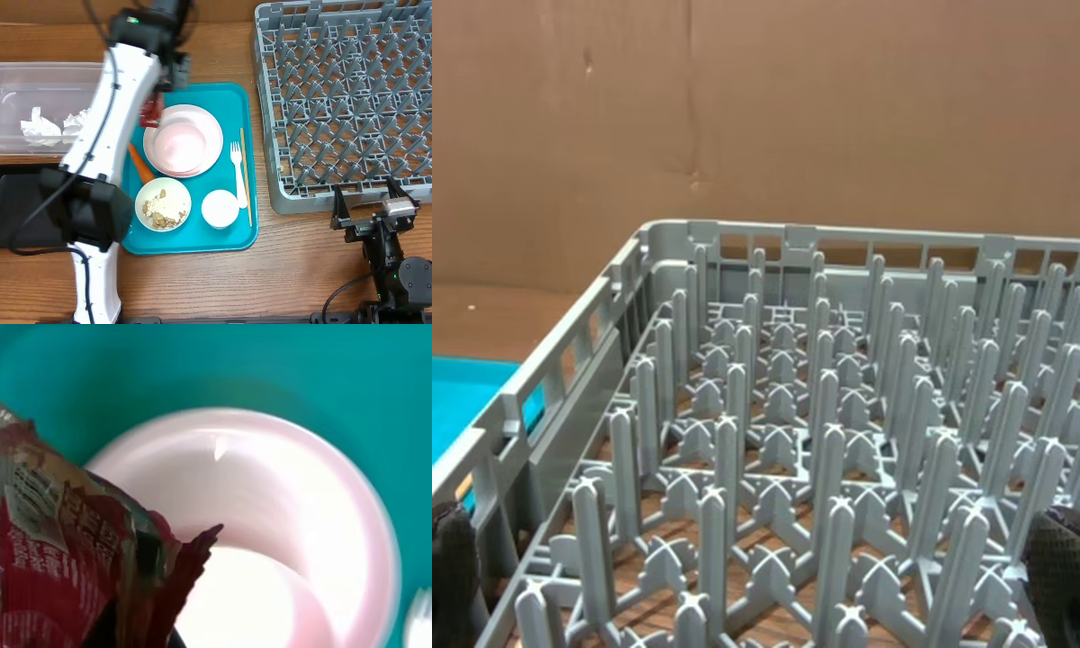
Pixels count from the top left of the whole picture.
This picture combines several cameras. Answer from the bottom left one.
What's the distance to the surface at (219, 596) from the camera position? (Unit: cm) Roughly is fine. Reply in plain English.
The depth of the surface at (219, 596) is 28 cm.
Work out how far the surface at (406, 464) is from the surface at (384, 416). (Unit: cm) Roughly is fine. Reply in plain English.
The vector from the surface at (406, 464) to the surface at (384, 416) has a length of 3 cm.
The surface at (384, 394) is how far from the surface at (220, 457)? (Unit: cm) Roughly is fine. Reply in plain English.
The direct distance between the surface at (220, 457) and the surface at (384, 394) works out to 10 cm.
Camera-to-surface at (220, 457) range? (Unit: cm) Roughly is fine. Reply in plain English.
In this image, the depth of the surface at (220, 457) is roughly 26 cm.
Estimate how far from the lens the surface at (384, 416) is. (Unit: cm) Roughly is fine. Reply in plain English.
The camera depth at the surface at (384, 416) is 28 cm.
Please give distance of the surface at (219, 596) from the surface at (54, 443). (Unit: cm) Roughly is fine. Reply in plain English.
Going straight from the surface at (219, 596) to the surface at (54, 443) covers 13 cm.
What distance separates the surface at (303, 511) from the camera? (Unit: cm) Roughly is fine. Reply in plain English.
The surface at (303, 511) sits 27 cm from the camera.
From the camera, how far is the surface at (406, 464)? (Unit: cm) Roughly is fine. Reply in plain English.
The surface at (406, 464) sits 28 cm from the camera.
